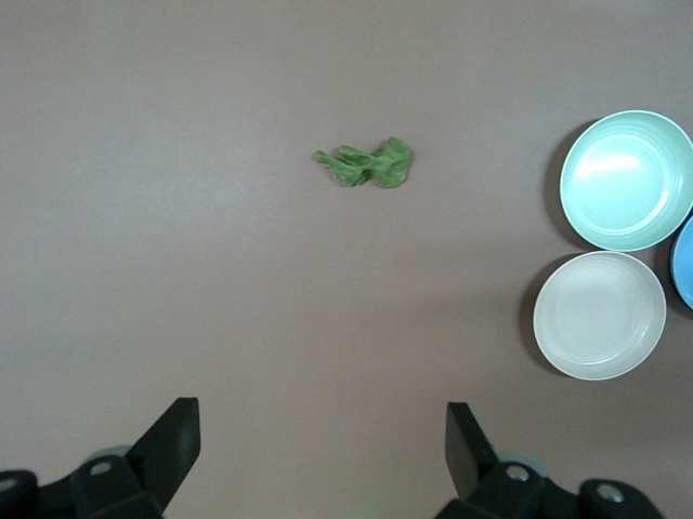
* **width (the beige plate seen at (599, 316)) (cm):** 20.0
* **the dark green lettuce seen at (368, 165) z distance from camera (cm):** 58.0
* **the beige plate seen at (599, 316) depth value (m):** 0.636
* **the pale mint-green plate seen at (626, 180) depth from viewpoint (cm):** 60.7
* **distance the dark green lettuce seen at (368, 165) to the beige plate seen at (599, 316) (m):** 0.419
